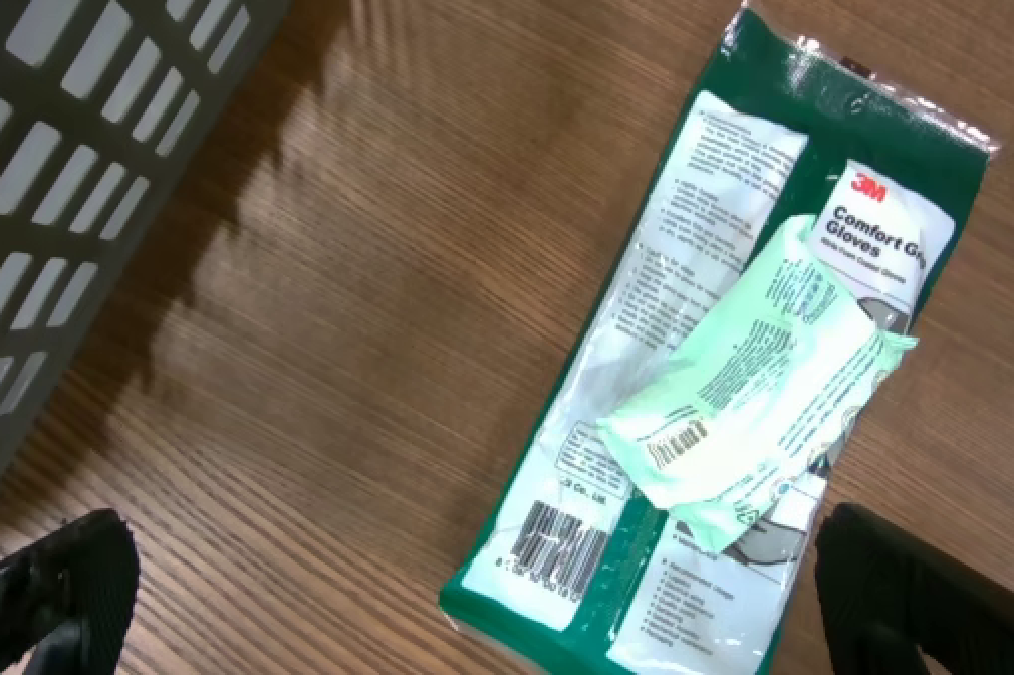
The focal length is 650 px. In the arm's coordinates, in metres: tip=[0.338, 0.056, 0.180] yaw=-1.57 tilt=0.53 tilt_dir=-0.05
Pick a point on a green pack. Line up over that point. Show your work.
Green pack: pixel (715, 354)
Going straight down, the gripper lands at: (461, 424)
Gap right in the image ≈ 0.096 m
Gap up in the image ≈ 0.032 m
Image right, in the arm's axes = (cos(yaw), sin(yaw)) = (cos(-1.57), sin(-1.57)) = (0.001, -1.000)
Image up, in the arm's axes = (-sin(yaw), cos(yaw)) = (1.000, 0.001)
Move = gap right × image right + gap up × image up = 0.096 × (0.001, -1.000) + 0.032 × (1.000, 0.001) = (0.032, -0.096) m
New position = tip + move = (0.338, 0.056) + (0.032, -0.096) = (0.370, -0.040) m
Distance to move = √(0.032² + (-0.096)²) = 0.101 m
Already lined up (within 0.02 m)? 0.101 ≥ 0.02, so no
